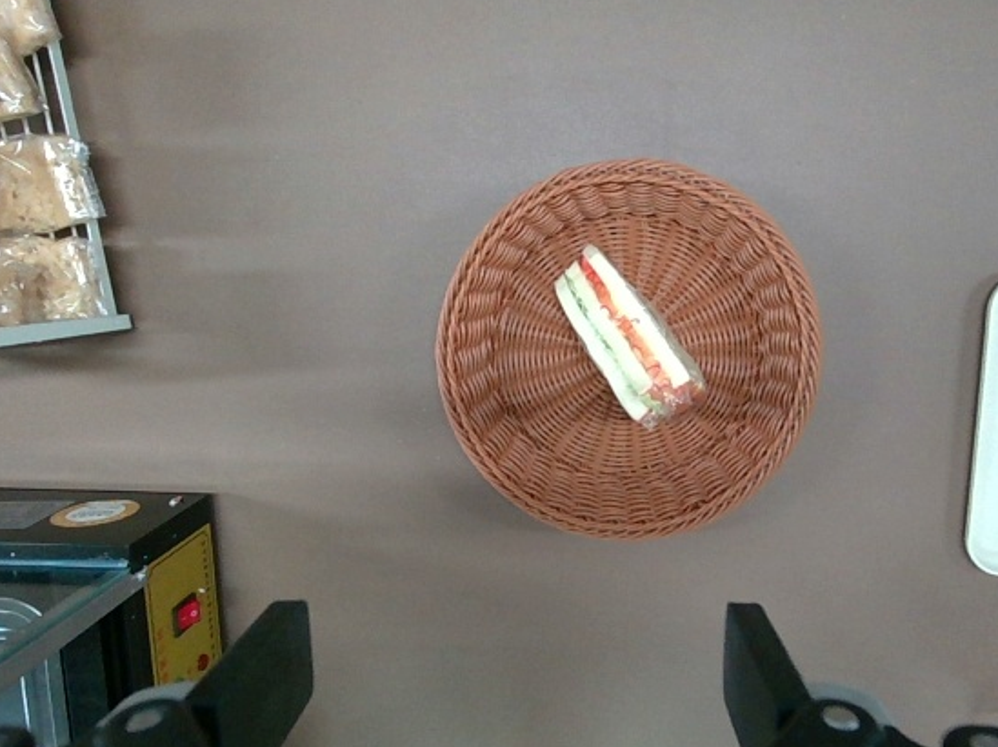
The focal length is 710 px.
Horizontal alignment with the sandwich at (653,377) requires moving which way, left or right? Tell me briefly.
To line up with the sandwich at (653,377), the gripper must shift right.
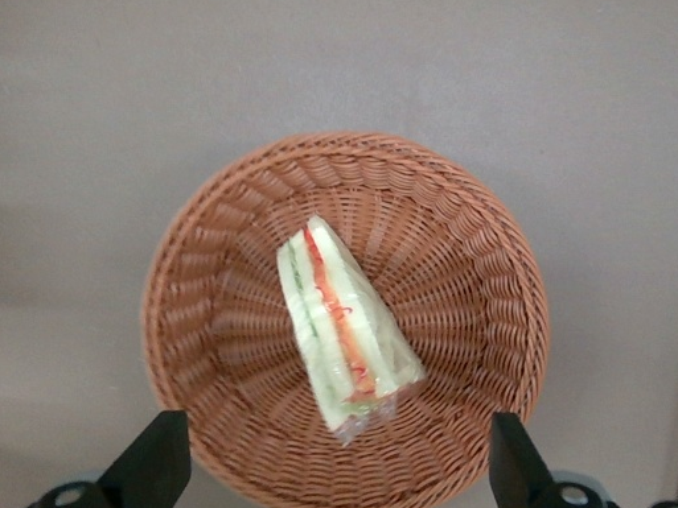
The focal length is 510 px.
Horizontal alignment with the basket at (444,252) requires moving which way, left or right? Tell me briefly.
To line up with the basket at (444,252), the gripper must shift right.
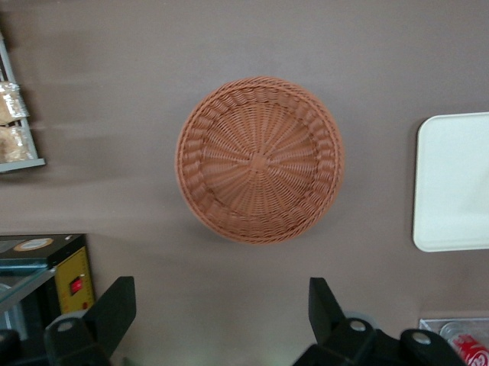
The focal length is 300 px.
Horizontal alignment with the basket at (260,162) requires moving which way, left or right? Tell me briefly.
To line up with the basket at (260,162), the gripper must shift right.
